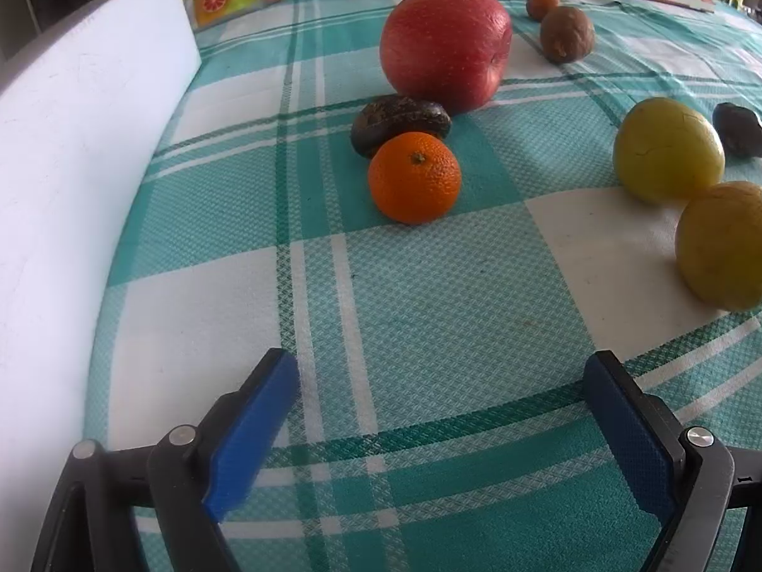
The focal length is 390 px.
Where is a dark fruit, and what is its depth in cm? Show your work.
Position in the image: (387, 117)
Edge pixels: (351, 133), (444, 109)
Size in the image = √((444 − 351)² + (133 − 109)²) = 96 px
True size ≈ 4.0 cm
Depth = focal length × true size / size in the image = 390 × 4.0 / 96 = 16.2 cm
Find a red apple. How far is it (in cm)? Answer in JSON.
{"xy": [443, 45], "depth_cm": 15.3}
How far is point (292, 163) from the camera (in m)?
0.174
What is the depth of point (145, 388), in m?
0.105
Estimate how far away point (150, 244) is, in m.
0.145
